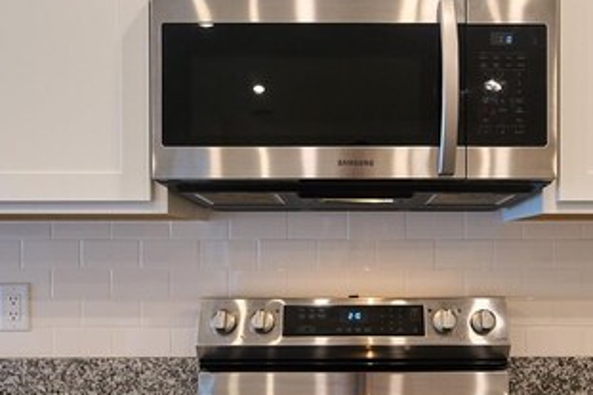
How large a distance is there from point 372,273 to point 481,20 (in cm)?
65

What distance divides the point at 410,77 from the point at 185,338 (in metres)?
0.86

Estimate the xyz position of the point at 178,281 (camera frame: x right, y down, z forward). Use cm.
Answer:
(-30, 22, 157)

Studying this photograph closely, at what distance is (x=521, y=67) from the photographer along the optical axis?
1.19 m

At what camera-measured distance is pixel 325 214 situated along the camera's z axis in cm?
156

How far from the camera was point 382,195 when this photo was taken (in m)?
1.36

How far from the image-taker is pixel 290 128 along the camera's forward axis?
1.21 m

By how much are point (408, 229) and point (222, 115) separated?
1.90 ft

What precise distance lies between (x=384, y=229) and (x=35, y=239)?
0.88 metres

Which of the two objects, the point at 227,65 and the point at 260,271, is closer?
the point at 227,65

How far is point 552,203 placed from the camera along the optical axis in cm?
122

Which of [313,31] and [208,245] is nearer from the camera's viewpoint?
[313,31]

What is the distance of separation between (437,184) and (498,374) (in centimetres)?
48

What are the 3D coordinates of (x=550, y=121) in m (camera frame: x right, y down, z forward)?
(0.50, -0.15, 1.17)

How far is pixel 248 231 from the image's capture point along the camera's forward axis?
1573mm

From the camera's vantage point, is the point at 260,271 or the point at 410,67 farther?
the point at 260,271

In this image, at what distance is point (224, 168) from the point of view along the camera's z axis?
1.21 metres

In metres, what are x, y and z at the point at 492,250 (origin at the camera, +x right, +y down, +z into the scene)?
(0.50, 0.14, 1.52)

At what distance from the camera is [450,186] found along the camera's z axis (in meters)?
1.25

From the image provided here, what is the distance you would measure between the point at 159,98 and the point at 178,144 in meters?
0.10

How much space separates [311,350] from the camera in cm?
139
